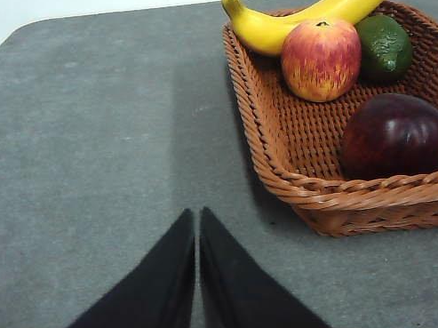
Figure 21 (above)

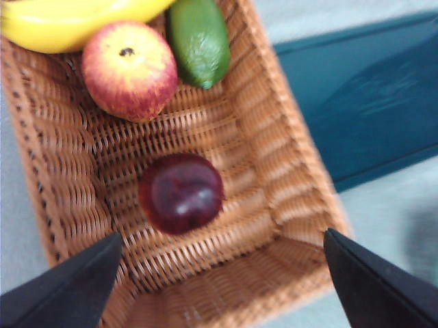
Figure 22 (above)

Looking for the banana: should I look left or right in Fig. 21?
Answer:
Right
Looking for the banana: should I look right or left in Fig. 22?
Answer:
Left
